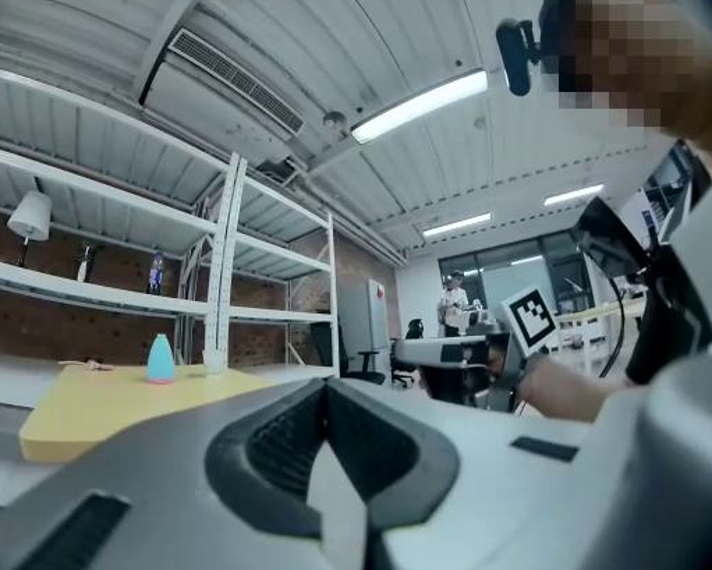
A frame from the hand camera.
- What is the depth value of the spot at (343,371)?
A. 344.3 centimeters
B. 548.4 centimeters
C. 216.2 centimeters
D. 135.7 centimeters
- C
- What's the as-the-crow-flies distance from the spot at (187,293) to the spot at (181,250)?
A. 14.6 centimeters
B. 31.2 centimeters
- B
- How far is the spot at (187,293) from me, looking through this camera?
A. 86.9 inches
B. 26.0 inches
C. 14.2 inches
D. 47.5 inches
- D
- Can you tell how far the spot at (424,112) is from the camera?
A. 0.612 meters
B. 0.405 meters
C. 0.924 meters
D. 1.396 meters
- D
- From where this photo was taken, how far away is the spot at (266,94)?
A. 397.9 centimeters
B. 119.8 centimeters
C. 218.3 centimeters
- B
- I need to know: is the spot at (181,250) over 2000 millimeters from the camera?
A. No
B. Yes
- A
